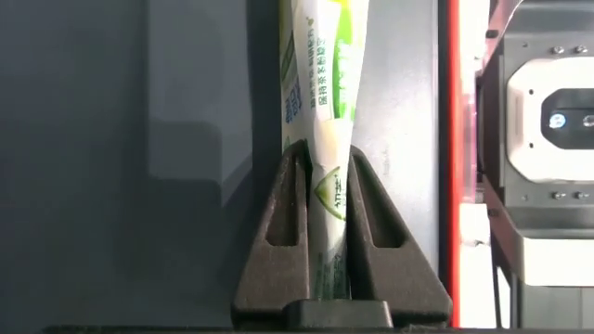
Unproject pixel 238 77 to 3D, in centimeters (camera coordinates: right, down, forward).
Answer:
(-3.0, -4.8, 15.6)

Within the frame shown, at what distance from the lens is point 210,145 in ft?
0.507

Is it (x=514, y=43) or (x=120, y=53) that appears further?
(x=514, y=43)

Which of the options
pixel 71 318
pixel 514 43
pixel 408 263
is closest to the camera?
pixel 408 263

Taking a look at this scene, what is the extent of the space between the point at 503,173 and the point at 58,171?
0.418 meters

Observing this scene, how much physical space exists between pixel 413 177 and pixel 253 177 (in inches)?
3.37

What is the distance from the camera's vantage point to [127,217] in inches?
5.96

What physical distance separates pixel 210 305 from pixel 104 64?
0.134 metres

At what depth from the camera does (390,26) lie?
164 mm

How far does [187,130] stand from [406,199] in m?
0.120

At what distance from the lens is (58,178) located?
151 millimetres

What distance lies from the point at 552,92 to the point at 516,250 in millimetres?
182

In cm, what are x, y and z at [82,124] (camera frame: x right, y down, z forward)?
(-10.8, -2.3, 15.2)

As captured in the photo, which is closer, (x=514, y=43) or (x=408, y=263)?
(x=408, y=263)

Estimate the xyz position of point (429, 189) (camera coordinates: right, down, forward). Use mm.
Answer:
(72, 10, 165)

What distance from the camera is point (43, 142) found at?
150mm

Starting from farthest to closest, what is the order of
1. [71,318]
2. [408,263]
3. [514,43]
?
[514,43] → [71,318] → [408,263]

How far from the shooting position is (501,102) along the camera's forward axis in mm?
354

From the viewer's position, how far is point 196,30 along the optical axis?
6.08 inches

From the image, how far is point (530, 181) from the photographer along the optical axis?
344 millimetres

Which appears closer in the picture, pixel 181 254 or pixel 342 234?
pixel 342 234

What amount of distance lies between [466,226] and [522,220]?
9.85 inches

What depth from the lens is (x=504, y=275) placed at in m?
0.355
